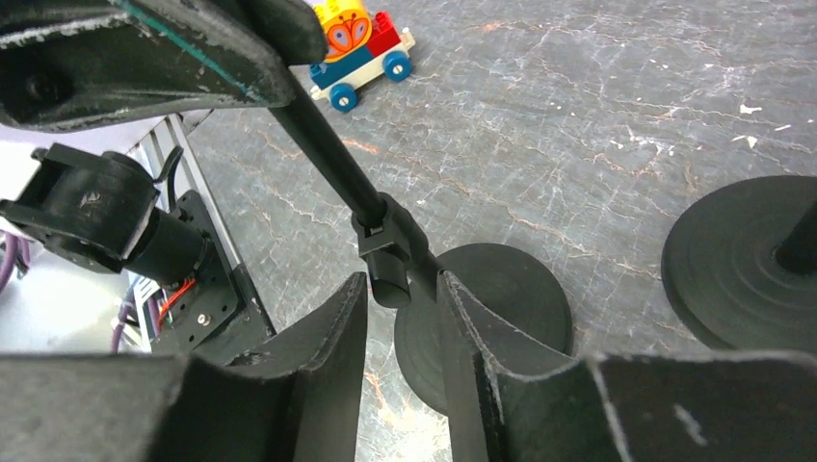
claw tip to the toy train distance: 0.32 metres.
